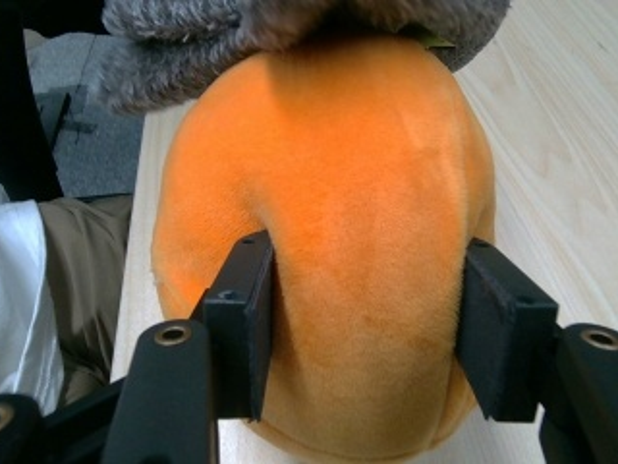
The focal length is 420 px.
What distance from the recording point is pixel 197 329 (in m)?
0.070

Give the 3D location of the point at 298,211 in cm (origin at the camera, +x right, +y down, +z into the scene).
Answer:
(-0.2, -0.4, 8.9)

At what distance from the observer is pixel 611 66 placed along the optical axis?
12.04 inches

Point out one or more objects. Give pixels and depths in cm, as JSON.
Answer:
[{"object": "orange plush toy", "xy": [333, 221], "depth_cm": 8.7}]

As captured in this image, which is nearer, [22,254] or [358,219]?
[358,219]

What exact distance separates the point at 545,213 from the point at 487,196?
0.144 metres

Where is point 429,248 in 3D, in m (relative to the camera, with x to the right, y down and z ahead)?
(0.025, 0.003, 0.085)

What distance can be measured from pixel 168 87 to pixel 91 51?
1635 millimetres

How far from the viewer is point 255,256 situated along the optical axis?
0.087 meters

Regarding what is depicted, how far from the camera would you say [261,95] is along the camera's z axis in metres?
0.100

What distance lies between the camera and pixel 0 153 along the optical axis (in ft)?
1.417

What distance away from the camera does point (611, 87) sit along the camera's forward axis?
0.291 metres

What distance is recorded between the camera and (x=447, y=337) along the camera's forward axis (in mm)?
86

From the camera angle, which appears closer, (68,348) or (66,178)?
(68,348)

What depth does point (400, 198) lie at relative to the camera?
86mm

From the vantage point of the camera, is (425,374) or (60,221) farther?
(60,221)

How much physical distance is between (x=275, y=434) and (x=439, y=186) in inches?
2.75
